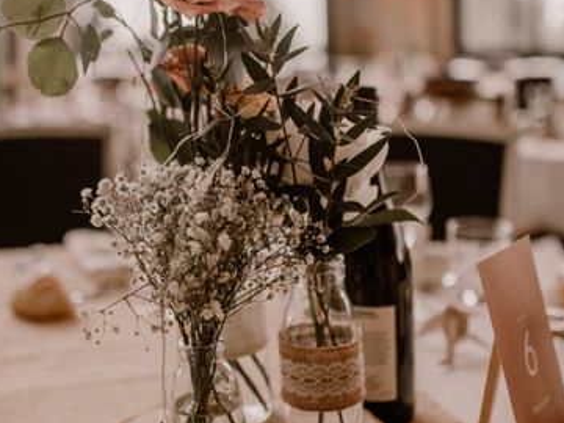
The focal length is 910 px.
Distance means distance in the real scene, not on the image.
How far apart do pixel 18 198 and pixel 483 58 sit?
6797mm

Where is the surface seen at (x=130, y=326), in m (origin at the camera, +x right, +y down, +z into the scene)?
(-0.24, 0.18, 1.42)

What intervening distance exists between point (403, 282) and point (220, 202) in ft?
1.18

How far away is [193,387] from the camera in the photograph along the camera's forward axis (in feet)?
2.70

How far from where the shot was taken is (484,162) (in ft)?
7.45

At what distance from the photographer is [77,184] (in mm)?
2345

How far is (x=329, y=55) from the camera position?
9.29m

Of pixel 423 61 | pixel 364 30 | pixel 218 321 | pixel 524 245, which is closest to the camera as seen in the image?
pixel 218 321

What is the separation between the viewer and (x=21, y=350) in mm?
1301

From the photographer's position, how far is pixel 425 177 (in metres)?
1.47

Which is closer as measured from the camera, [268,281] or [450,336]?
[268,281]

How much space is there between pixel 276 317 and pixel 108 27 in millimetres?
615

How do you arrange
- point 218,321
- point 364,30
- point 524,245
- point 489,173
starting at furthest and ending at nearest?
point 364,30 → point 489,173 → point 524,245 → point 218,321

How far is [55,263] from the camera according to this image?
176cm

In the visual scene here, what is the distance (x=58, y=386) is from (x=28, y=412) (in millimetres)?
91

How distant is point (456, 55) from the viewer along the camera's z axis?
28.4 feet

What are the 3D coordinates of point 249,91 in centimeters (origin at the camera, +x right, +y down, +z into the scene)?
(-3, -11, 83)

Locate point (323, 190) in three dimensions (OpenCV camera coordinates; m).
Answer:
(0.04, -0.02, 0.87)

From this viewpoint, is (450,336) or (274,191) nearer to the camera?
(274,191)

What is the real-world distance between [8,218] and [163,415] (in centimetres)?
164

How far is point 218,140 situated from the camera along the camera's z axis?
0.89m

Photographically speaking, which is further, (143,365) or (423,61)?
(423,61)

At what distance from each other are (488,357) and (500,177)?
104cm
